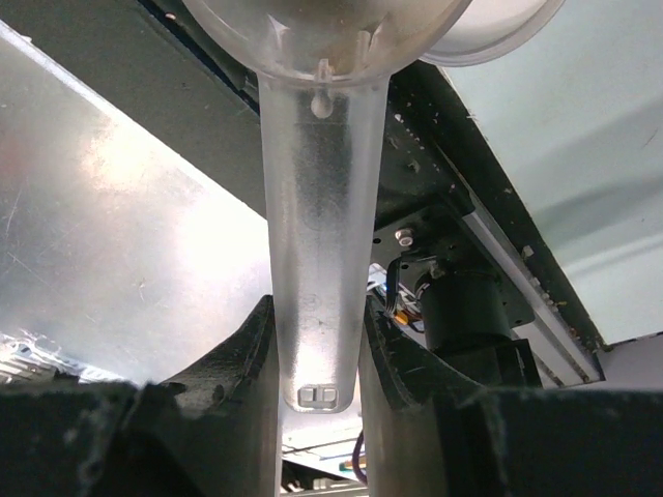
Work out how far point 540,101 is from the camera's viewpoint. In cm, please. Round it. Around 25 cm.
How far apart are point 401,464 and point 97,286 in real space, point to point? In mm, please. About 385 mm.
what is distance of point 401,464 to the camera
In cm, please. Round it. Its depth is about 6 cm.
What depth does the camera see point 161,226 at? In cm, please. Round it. About 32 cm from the camera.
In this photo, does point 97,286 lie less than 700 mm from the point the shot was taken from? Yes.
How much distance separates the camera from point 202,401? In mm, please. 65 mm.
